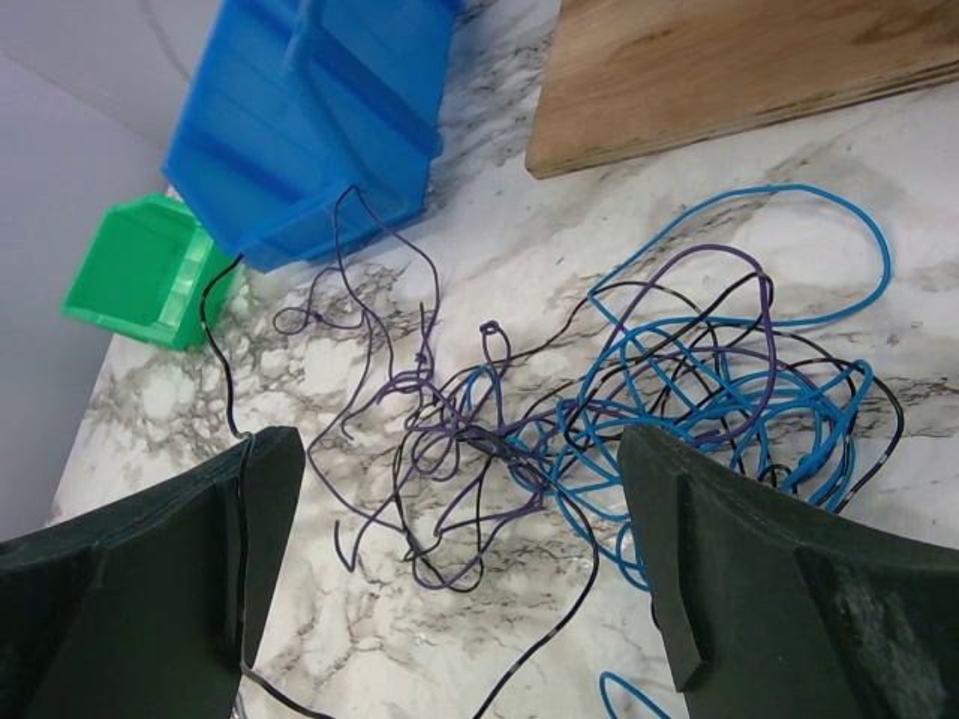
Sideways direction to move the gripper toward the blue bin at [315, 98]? left
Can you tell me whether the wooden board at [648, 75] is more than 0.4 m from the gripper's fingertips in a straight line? No
